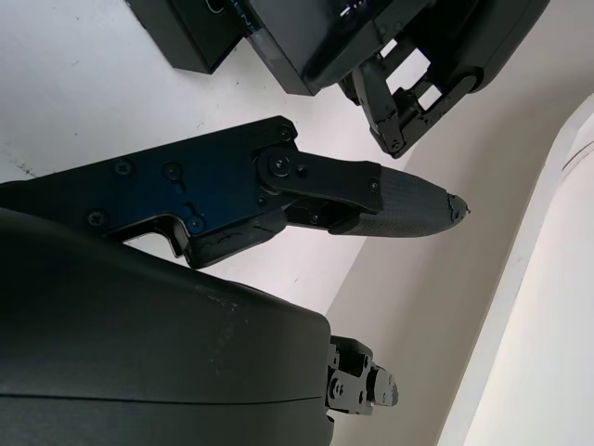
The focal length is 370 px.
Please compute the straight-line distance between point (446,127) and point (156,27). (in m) 0.816 m
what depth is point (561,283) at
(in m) 0.770 m
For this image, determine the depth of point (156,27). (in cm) 21.3 cm
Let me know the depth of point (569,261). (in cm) 78.4 cm
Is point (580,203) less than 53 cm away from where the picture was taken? no
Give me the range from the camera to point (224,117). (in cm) 30.3 cm
